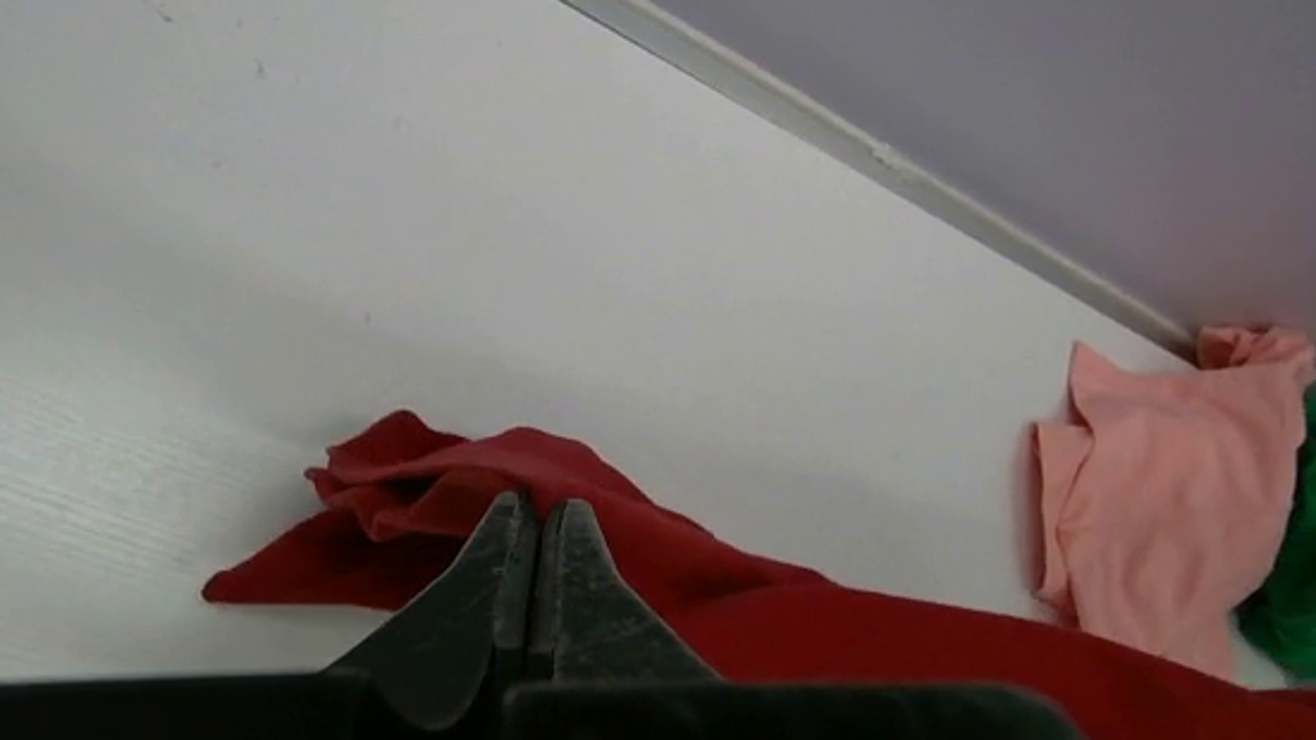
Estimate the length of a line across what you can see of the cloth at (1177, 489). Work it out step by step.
Real size ≈ 19.3 cm
Endpoints: (1038, 464), (1287, 510)
Size in the image = sqrt((1287 - 1038)^2 + (510 - 464)^2) = 253 px
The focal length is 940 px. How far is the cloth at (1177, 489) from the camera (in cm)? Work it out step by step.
Depth = focal length * real size / size in the image = 940 * 19.3 / 253 = 71.7 cm
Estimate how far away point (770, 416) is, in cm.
59.7
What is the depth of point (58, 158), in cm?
44.2
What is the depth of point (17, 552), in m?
0.408
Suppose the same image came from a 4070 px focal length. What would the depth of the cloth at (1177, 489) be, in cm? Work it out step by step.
Depth = focal length * real size / size in the image = 4070 * 19.3 / 253 = 310.5 cm
